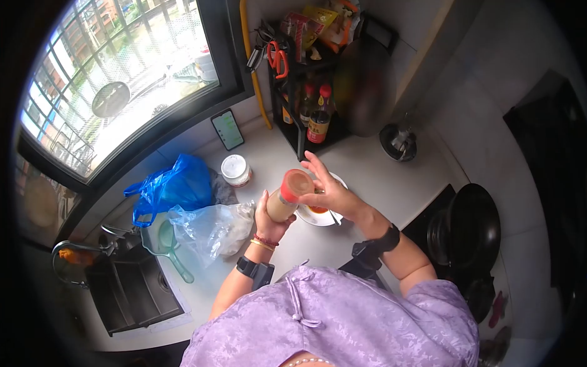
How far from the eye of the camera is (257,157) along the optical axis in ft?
2.29

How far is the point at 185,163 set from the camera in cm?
47.4

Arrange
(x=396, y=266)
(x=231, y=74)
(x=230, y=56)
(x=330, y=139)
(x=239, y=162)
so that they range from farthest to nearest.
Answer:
(x=330, y=139) > (x=239, y=162) > (x=231, y=74) > (x=230, y=56) > (x=396, y=266)

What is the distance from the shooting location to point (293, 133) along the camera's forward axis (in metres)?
0.68

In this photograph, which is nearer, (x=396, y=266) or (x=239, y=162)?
(x=396, y=266)

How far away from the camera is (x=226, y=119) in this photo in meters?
0.60

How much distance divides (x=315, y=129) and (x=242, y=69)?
0.958ft

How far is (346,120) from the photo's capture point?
685mm

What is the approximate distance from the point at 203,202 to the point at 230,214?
115 mm

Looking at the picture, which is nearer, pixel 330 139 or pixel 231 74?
pixel 231 74

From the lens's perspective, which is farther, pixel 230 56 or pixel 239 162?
pixel 239 162

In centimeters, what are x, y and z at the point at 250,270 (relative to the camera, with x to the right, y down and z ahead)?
(-9.5, 18.4, 37.5)

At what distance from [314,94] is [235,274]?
55.2 cm

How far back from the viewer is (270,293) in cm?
26.6

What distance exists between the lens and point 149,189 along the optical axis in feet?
1.26

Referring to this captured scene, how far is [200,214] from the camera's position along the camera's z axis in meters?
0.47

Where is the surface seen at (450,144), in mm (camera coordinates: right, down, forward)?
(731, -186, 668)

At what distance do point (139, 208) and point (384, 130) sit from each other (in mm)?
874

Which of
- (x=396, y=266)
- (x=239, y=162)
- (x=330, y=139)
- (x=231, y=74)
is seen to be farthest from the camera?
(x=330, y=139)

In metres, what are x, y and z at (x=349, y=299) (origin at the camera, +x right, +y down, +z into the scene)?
(0.070, 0.153, 0.213)

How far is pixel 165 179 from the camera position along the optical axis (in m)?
0.41

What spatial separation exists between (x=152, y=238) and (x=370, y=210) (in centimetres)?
75.7

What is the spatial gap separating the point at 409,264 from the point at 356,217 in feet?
0.49
